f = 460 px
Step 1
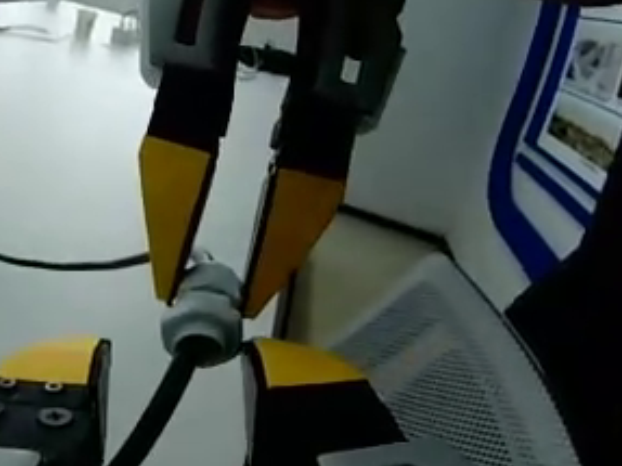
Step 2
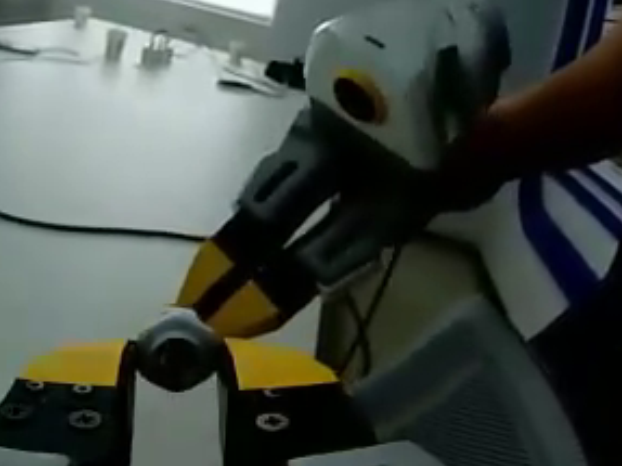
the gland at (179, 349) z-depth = 122 millimeters
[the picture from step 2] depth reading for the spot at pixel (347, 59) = 176 millimeters
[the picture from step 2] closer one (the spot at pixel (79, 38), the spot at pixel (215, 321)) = the spot at pixel (215, 321)
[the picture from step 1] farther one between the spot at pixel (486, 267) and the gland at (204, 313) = the spot at pixel (486, 267)
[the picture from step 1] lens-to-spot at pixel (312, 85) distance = 135 millimeters
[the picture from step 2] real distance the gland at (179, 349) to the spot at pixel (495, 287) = 2543 millimeters
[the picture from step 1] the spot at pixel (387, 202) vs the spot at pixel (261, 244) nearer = the spot at pixel (261, 244)
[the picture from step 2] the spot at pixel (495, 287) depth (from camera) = 2409 millimeters
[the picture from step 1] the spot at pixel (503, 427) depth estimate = 230 millimeters
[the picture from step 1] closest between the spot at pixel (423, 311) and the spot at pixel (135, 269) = the spot at pixel (423, 311)
